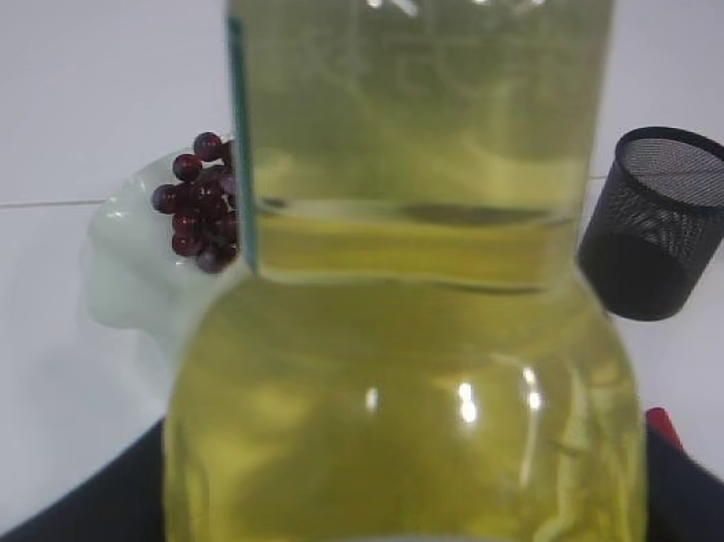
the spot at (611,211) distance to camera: 42.6 centimetres
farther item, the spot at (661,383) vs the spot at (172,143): the spot at (172,143)
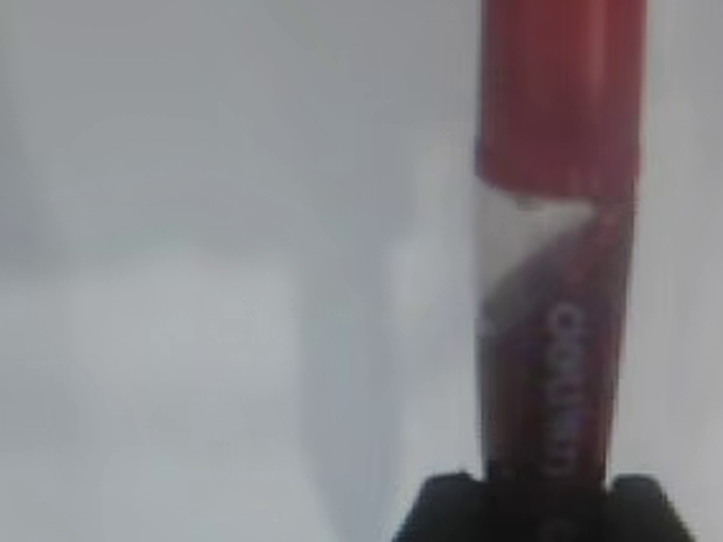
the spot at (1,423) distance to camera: 19.6 centimetres
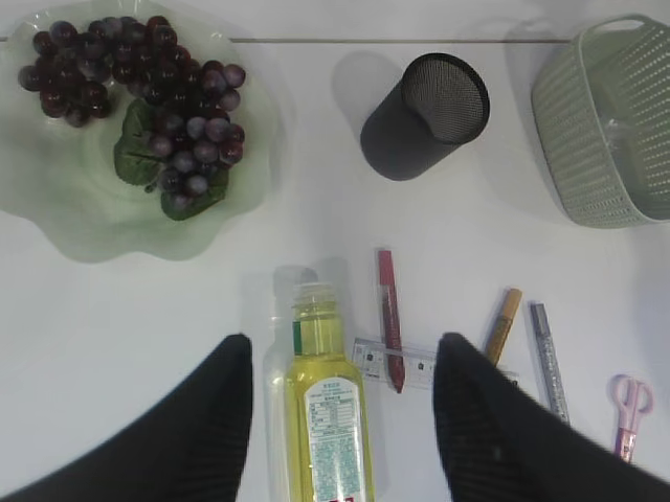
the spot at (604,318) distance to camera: 55.9 centimetres
